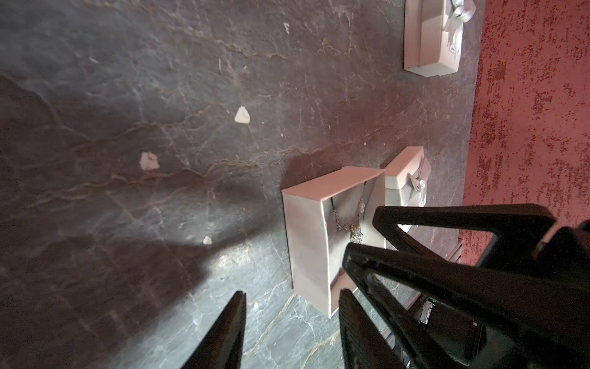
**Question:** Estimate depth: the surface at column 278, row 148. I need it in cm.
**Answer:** About 12.9 cm.

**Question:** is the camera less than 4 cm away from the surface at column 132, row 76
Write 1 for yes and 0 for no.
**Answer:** 0

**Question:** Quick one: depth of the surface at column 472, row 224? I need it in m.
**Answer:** I'd say 0.112 m.

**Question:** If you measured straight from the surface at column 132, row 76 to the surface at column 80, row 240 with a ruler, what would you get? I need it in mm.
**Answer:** roughly 60 mm

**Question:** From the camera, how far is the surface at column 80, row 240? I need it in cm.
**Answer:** It's 7.5 cm away.

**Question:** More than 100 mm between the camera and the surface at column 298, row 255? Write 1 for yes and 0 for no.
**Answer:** 1

